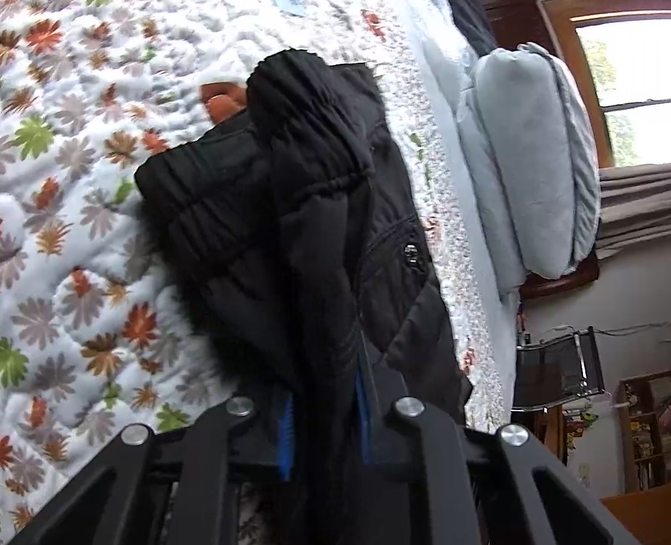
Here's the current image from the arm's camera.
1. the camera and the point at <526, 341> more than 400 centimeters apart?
No
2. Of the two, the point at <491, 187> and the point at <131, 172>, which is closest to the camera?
The point at <131, 172>
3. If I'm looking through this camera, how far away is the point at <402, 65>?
52.0 centimeters
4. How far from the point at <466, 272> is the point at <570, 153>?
58.4 centimeters
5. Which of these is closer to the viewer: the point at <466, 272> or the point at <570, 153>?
The point at <466, 272>
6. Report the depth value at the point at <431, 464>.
6.4 centimeters
